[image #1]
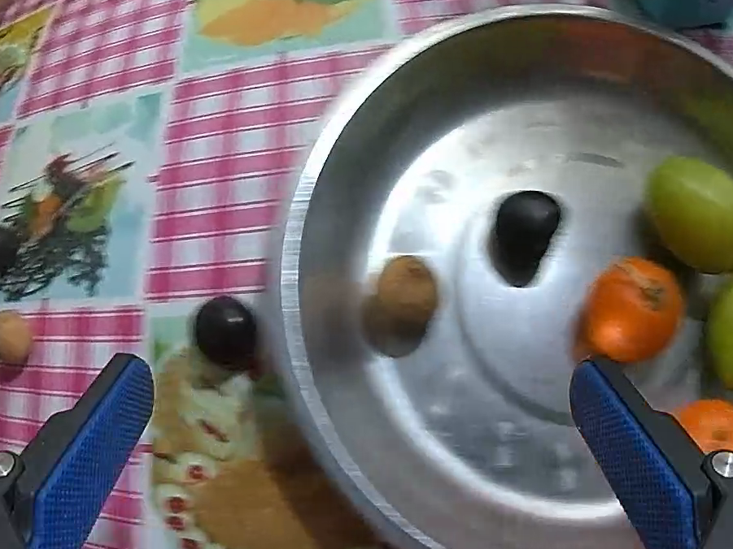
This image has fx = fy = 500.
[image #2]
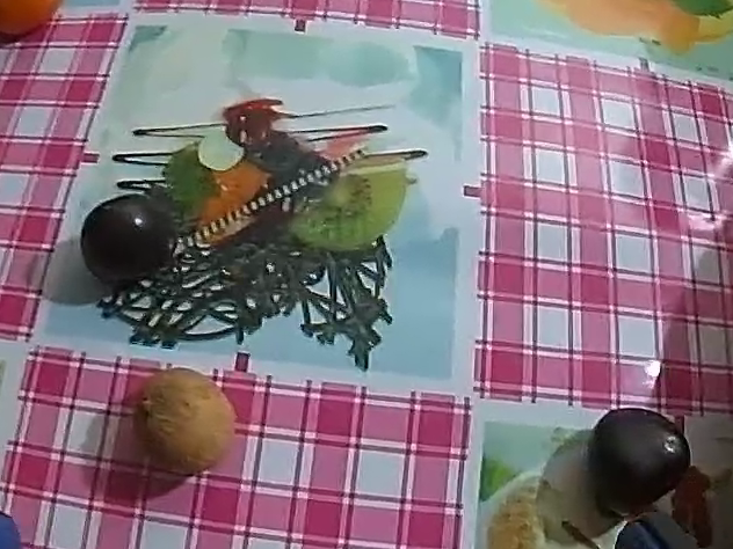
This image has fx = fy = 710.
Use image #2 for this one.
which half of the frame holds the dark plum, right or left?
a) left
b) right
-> a
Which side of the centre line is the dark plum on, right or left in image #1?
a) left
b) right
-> b
